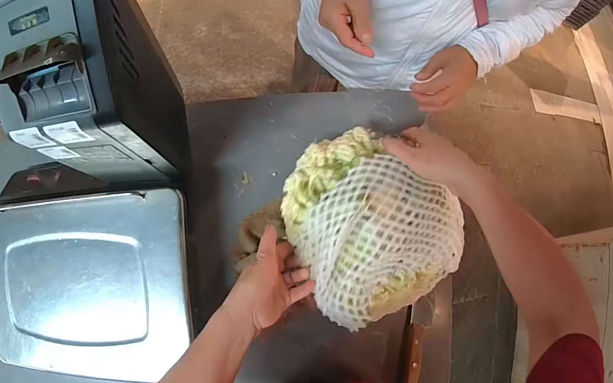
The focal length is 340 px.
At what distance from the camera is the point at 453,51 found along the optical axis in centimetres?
46.6

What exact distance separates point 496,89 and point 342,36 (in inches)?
58.44

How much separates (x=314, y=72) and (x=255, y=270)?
1.862ft

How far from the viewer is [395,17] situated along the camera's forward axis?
0.455 meters

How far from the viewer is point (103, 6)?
169mm

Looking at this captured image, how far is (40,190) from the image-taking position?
1.360ft

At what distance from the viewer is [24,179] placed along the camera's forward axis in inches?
16.21

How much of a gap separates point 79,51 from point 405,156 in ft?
1.125

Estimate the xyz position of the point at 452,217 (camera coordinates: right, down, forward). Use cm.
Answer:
(21.8, 3.6, 47.2)

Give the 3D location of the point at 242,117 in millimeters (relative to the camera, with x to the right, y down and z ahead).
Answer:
(-102, -120, 539)

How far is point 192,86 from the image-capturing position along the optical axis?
50.25 inches

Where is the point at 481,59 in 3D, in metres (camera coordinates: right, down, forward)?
(0.285, -0.212, 0.466)

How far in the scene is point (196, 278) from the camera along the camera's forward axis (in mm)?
461

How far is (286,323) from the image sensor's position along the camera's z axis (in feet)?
1.619

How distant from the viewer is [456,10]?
412 mm

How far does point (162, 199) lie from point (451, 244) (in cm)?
40.1
